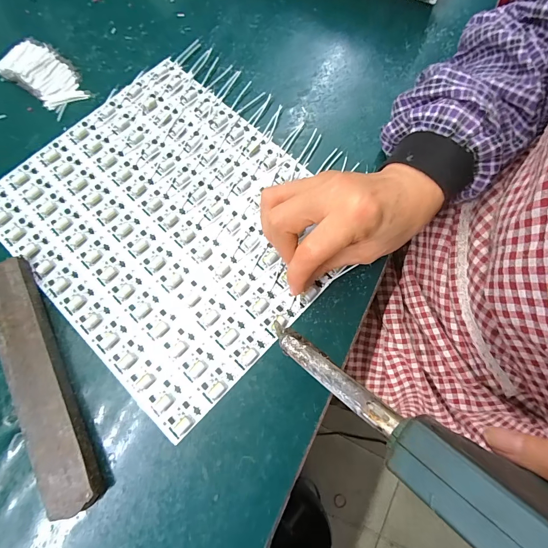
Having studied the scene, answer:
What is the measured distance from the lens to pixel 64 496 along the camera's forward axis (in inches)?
8.62

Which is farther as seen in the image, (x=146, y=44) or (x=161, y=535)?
(x=146, y=44)

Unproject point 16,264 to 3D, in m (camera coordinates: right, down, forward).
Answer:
(-0.214, -0.008, 0.269)

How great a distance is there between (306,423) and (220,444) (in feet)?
0.218

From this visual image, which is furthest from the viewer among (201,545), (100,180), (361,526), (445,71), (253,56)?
(361,526)

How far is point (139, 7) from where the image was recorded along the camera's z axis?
0.378 meters

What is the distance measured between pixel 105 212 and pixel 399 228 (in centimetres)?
25.0

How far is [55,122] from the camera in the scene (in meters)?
0.331

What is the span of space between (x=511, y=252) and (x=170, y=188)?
0.902 ft

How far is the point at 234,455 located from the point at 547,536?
0.183 metres

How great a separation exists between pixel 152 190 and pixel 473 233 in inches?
11.70

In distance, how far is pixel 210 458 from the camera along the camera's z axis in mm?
239

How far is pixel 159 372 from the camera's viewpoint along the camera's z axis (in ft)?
0.841

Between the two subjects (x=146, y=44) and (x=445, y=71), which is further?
(x=146, y=44)

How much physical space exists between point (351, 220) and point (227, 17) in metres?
0.321

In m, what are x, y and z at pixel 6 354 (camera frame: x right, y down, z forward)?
(-0.205, 0.062, 0.247)

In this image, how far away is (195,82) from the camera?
343 millimetres

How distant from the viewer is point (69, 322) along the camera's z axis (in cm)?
27.0

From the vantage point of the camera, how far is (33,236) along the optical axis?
292mm

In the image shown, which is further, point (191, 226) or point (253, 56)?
point (253, 56)

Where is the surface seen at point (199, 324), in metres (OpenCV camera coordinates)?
(-0.061, 0.042, 0.267)

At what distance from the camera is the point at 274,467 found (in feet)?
0.773

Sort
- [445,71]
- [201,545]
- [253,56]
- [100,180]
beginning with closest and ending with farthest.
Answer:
[201,545], [445,71], [100,180], [253,56]
